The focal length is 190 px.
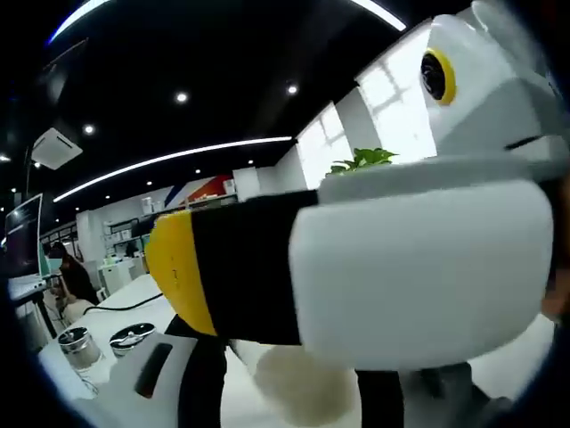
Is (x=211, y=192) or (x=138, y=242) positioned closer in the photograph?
(x=138, y=242)

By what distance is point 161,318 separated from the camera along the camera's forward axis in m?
0.260

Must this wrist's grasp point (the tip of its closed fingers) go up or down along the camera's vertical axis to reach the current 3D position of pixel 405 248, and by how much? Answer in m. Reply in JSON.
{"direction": "up", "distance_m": 0.046}

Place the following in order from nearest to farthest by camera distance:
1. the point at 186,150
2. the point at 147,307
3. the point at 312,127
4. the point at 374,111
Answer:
the point at 147,307
the point at 374,111
the point at 186,150
the point at 312,127

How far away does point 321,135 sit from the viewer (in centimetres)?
354.5

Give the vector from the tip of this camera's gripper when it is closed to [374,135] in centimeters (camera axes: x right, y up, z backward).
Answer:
(121.1, 115.1, -223.4)

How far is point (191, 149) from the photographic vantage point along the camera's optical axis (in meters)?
3.244

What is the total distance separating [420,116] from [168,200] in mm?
5899

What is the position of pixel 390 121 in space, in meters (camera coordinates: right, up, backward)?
(1.359, 1.234, -2.079)

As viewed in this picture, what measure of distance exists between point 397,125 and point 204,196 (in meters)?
4.900

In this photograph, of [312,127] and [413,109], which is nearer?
[413,109]

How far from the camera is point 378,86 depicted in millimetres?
2009

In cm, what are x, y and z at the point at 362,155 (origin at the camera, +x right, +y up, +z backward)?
(34.4, 27.1, -82.1)

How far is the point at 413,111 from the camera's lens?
171.1cm

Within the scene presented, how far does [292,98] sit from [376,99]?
158.4 centimetres

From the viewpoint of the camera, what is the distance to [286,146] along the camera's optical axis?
16.343ft

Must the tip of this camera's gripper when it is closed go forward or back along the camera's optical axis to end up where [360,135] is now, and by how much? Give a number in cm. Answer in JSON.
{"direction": "forward", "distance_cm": 247.5}

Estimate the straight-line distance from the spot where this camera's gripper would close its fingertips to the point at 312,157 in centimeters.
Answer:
411.7

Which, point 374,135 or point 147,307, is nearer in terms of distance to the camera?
point 147,307

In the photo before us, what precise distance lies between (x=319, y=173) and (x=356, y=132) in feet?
4.644

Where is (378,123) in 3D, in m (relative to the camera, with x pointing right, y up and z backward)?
(1.263, 1.272, -2.260)

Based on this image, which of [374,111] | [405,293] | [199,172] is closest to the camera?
[405,293]

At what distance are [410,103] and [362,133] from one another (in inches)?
37.43

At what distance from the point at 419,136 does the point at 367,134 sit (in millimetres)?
852

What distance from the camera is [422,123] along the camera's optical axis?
1661 mm

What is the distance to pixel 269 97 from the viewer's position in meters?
2.856

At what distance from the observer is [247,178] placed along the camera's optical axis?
531.2cm
